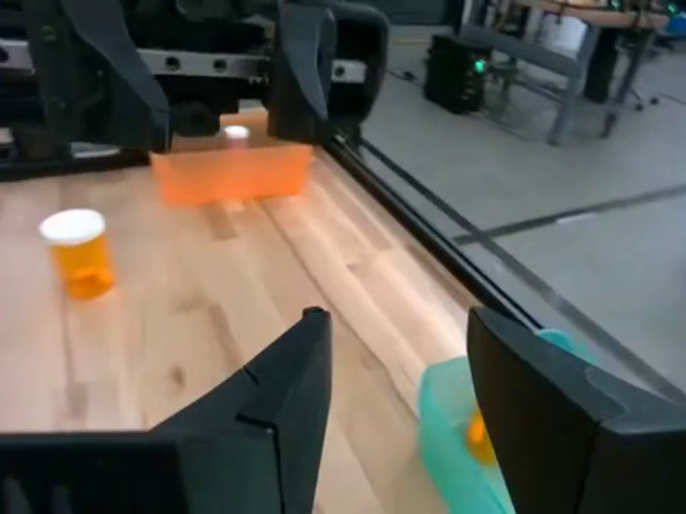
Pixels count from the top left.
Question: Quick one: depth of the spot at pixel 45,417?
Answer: From the lens, the spot at pixel 45,417 is about 0.32 m away.

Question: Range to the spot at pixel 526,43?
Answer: The camera's distance to the spot at pixel 526,43 comes out to 3.10 m.

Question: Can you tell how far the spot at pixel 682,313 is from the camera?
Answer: The range from the camera to the spot at pixel 682,313 is 1.74 m.

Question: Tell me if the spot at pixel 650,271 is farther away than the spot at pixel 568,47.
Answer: No

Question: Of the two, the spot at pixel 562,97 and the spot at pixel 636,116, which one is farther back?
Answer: Depth comparison of the spot at pixel 562,97 and the spot at pixel 636,116: the farther is the spot at pixel 636,116.

